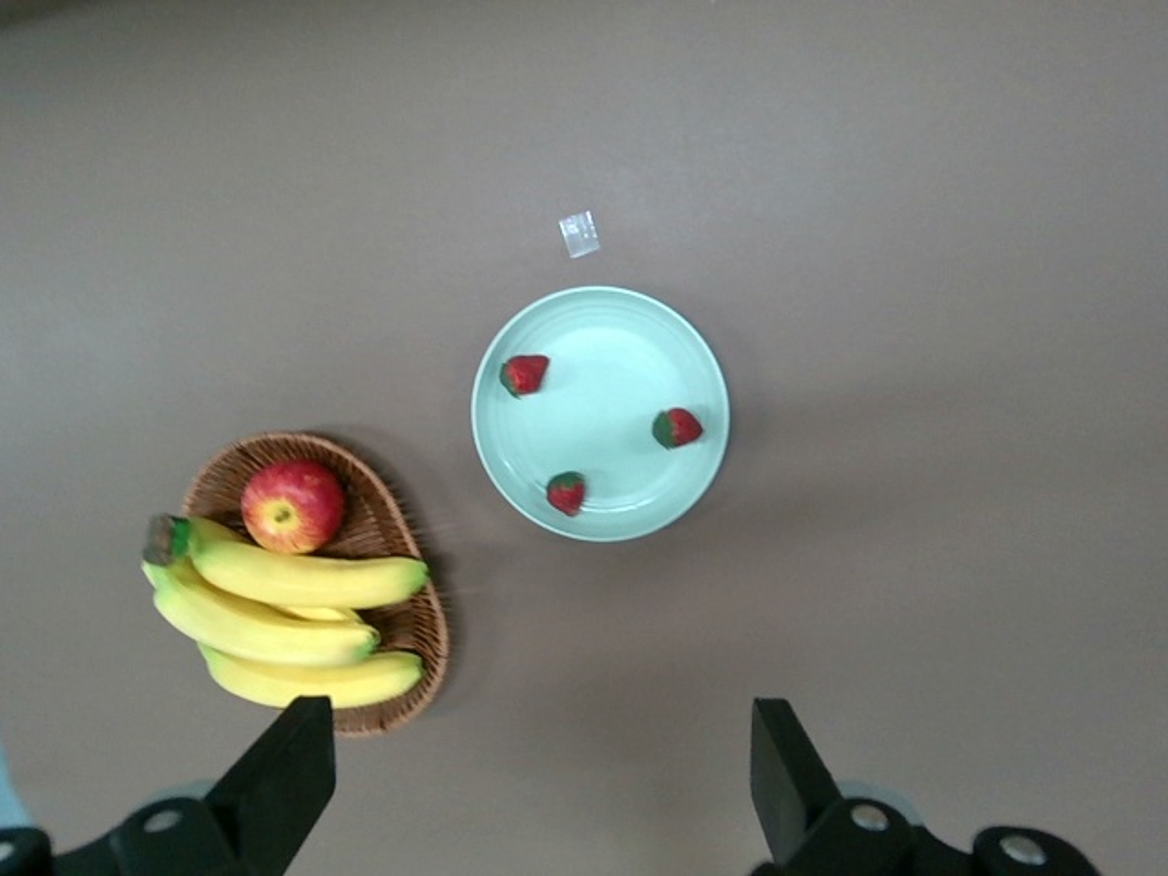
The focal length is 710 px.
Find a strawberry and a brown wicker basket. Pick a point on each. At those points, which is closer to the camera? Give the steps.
Strawberry: pixel (676, 427), depth ≈ 52.1 cm
Brown wicker basket: pixel (375, 530), depth ≈ 59.2 cm
Compare the depths: 52.1 < 59.2
Closer to the camera: strawberry
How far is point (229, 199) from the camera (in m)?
0.56
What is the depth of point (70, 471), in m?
0.63
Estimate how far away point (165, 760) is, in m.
0.69
